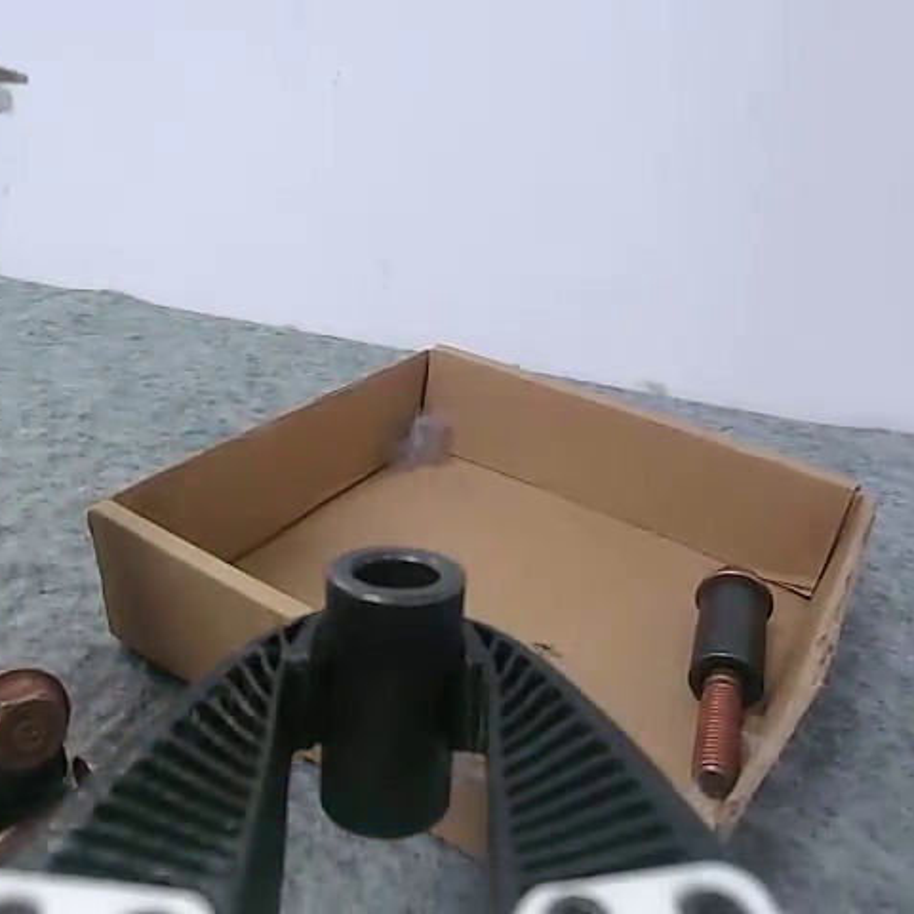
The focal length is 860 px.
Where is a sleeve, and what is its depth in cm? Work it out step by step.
Position in the image: (387, 686)
Opposite edges: (385, 837), (395, 548)
Apparent span = sqrt((395 - 385)^2 + (837 - 548)^2) = 289 px
True span: about 3.9 cm
Depth = focal length * true span / apparent span = 860 * 3.9 / 289 = 11.6 cm
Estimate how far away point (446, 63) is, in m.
0.386
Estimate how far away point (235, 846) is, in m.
0.082
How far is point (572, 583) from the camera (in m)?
0.253
